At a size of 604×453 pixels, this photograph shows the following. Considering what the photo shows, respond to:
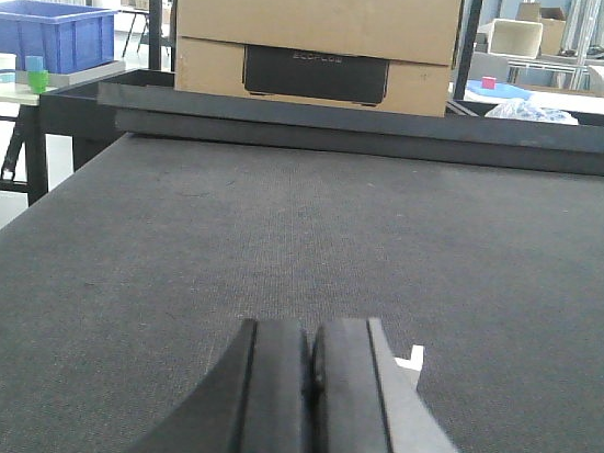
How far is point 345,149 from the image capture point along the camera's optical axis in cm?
91.7

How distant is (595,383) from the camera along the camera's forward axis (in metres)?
0.393

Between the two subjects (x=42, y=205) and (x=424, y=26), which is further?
(x=424, y=26)

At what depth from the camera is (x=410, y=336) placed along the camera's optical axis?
16.68 inches

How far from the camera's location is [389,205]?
698 millimetres

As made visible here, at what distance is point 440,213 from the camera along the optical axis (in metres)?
0.690

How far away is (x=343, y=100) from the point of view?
901 millimetres

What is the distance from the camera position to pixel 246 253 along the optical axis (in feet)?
1.735

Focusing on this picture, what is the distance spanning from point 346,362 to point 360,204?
1.977ft

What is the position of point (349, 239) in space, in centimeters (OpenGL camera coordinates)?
(5.0, -1.4, -58.5)

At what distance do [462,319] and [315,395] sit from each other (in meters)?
0.391

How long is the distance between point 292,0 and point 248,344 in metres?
0.839

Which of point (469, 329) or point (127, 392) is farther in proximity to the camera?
point (469, 329)

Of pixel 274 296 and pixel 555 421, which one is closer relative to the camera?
pixel 555 421

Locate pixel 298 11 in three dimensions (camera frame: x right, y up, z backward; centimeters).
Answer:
(-0.6, 34.3, -85.3)

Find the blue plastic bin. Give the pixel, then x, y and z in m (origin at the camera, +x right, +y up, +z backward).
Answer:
(40, 33), at (-0.640, 0.472, -1.314)

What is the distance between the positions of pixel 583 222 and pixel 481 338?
376 mm

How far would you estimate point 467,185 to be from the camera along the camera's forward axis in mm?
818
